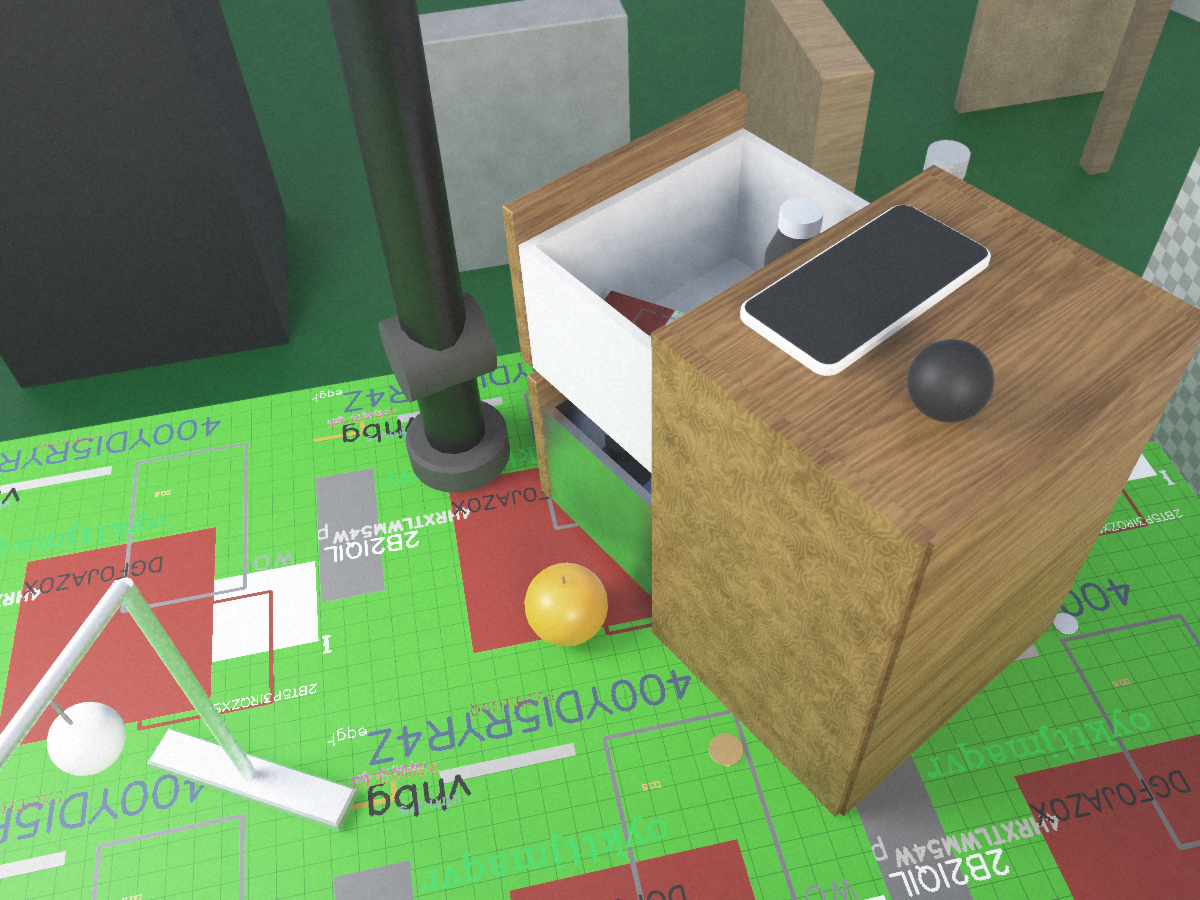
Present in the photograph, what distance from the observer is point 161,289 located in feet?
6.940

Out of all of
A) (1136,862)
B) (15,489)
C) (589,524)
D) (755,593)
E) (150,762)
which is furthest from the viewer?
(15,489)

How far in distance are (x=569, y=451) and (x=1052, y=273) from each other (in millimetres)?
383

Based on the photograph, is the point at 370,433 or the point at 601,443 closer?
the point at 601,443

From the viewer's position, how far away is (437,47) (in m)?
2.016

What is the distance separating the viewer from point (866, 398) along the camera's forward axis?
1.906 feet

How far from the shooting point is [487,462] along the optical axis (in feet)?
3.129

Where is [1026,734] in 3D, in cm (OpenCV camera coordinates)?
(31.8, 21.2, 79.9)

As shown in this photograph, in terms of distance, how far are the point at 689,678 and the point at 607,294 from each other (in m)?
0.306

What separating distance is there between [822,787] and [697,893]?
113mm

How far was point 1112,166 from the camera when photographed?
258.7cm

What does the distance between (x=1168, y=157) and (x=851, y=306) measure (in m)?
2.420

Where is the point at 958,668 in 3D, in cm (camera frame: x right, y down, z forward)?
(24.1, 14.7, 72.0)

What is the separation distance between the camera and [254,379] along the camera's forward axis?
7.283 feet

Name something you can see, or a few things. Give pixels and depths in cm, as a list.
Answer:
- phone [864,288]: 62.7 cm

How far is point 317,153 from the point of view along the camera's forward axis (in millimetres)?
2754

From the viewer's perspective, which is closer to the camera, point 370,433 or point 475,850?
point 475,850

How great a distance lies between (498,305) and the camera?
7.683ft
